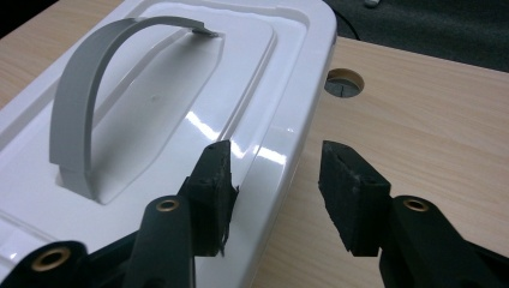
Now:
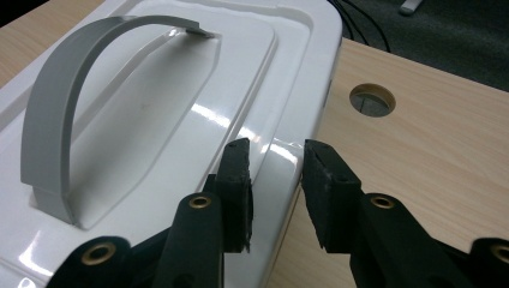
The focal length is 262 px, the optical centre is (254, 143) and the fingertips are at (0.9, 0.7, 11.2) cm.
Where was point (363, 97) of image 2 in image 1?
[334, 82]
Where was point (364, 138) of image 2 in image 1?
[339, 118]
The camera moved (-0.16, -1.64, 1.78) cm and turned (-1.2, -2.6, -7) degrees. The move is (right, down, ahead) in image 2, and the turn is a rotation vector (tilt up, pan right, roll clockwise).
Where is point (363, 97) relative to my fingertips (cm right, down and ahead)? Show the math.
Same point in image 1: (334, 82)
Lens distortion: small
With the camera's turn undone = (334, 82) rotated by (1.2, 2.6, 7) degrees = (355, 86)
Parallax in y = 86 − 97 = -11 px
Pixels from centre = 86 − 143 = -57 px
Depth = (focal length × move down − pixels from centre × move ahead) / parallax = (262 × (-1.64) − (-57) × 1.78) / (-11) = (-429.68 − (-101.46)) / (-11) = -328.22 / (-11) = 29.8 cm
Right of the camera = (x − centre x) × depth / focal length = (363 − 254) × 29.8 / 262 = 12.4 cm
Down from the camera = (y − centre y) × depth / focal length = (97 − 143) × 29.8 / 262 = -5.2 cm
Offset = (right, down, depth) − fingertips = (12.4, -5.2, 29.8) − (0.9, 0.7, 11.2) = (11.5, -5.9, 18.6) cm
Would closing now pinch that exact spot? no
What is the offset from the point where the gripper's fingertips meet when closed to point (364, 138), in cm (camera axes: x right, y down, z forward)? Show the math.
Same point in image 1: (339, 118)
Lens distortion: small
With the camera's turn undone = (339, 118) rotated by (1.2, 2.6, 7) degrees = (355, 123)
Parallax in y = 123 − 138 = -15 px
Pixels from centre = 123 − 143 = -20 px
Depth = (focal length × move down − pixels from centre × move ahead) / parallax = (262 × (-1.64) − (-20) × 1.78) / (-15) = (-429.68 − (-35.6)) / (-15) = -394.08 / (-15) = 26.3 cm
Right of the camera = (x − centre x) × depth / focal length = (364 − 254) × 26.3 / 262 = 11.0 cm
Down from the camera = (y − centre y) × depth / focal length = (138 − 143) × 26.3 / 262 = -0.5 cm
Offset = (right, down, depth) − fingertips = (11.0, -0.5, 26.3) − (0.9, 0.7, 11.2) = (10.1, -1.2, 15.1) cm
Would closing now pinch that exact spot? no
